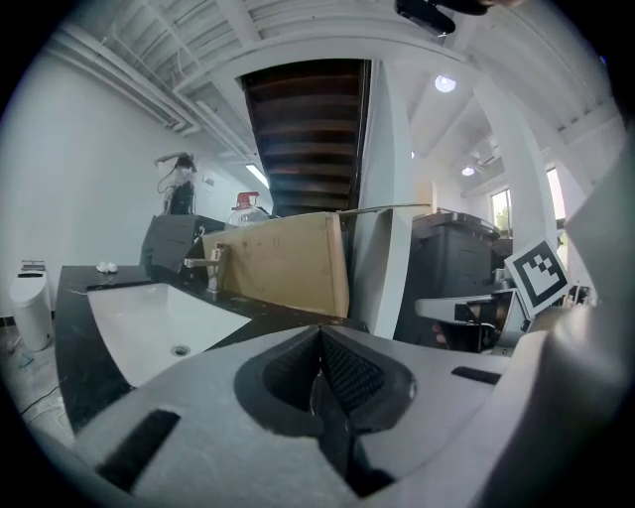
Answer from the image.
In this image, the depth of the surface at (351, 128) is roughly 1.35 m.
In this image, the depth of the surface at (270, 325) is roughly 0.32 m.
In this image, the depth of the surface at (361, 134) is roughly 1.48 m.
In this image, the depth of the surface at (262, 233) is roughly 0.44 m.
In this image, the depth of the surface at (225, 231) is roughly 0.49 m.
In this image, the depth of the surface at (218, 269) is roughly 0.45 m.
